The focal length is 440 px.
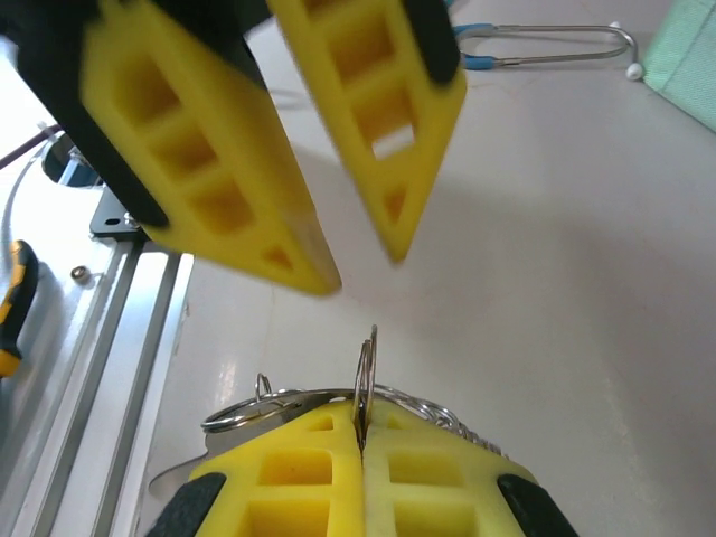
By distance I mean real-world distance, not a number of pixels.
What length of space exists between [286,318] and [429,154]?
201mm

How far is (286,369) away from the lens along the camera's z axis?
0.814 feet

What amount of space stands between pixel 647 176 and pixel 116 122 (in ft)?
1.16

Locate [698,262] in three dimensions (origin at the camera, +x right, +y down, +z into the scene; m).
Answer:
(0.216, -0.004, 0.274)

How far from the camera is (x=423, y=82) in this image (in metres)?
0.07

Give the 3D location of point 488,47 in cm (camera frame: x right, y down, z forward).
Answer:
(12.7, -21.2, 41.9)

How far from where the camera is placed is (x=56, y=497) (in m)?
0.22

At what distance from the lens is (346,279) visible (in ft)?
0.92

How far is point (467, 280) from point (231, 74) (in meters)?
0.21

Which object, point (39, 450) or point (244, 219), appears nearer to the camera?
point (244, 219)

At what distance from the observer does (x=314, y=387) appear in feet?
0.79

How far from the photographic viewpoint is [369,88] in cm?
7.5

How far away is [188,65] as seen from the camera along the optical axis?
76mm

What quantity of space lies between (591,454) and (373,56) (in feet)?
0.72

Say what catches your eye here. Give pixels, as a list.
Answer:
- keyring [364,374]

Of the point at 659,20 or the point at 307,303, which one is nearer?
the point at 307,303

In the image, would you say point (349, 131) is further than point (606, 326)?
No

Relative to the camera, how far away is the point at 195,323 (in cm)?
26.8
